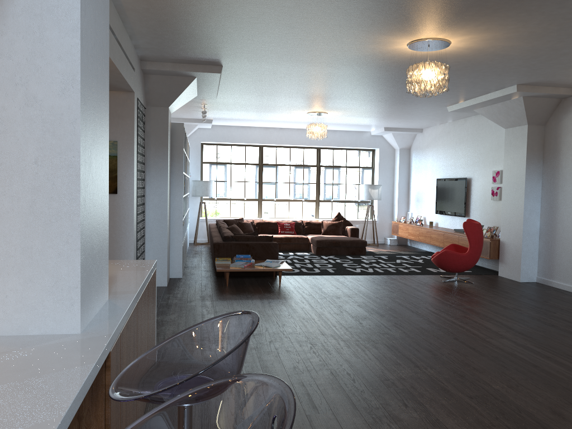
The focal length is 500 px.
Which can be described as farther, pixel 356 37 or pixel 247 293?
pixel 247 293

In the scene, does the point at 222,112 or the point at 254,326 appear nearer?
the point at 254,326

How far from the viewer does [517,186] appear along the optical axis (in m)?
8.16

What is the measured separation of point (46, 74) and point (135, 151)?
402 cm

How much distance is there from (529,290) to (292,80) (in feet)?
15.3

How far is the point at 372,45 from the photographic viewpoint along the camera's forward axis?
209 inches

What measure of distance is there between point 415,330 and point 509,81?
3940 millimetres

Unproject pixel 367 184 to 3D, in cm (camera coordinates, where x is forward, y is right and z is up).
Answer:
(1361, 223, 84)

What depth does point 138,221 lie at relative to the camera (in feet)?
20.1

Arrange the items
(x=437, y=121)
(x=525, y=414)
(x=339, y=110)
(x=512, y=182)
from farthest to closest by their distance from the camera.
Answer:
(x=437, y=121) → (x=339, y=110) → (x=512, y=182) → (x=525, y=414)

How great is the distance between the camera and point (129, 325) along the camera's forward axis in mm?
2406

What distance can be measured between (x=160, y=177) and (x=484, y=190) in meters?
6.24

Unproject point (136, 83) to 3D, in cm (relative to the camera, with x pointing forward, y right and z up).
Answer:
(577, -175, 153)

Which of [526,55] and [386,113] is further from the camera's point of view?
[386,113]

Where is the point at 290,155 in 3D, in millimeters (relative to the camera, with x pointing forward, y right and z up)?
(13225, 112, 1588)

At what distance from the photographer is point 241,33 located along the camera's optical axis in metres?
5.00

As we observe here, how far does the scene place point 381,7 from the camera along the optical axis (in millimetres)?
4195

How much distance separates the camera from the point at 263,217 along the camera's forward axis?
1322 cm

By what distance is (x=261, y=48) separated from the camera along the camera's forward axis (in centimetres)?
553

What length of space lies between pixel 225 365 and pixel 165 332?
143 inches

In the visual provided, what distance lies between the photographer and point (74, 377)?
1505 mm

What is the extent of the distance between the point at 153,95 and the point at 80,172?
17.0ft

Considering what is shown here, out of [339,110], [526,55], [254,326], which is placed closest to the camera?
[254,326]
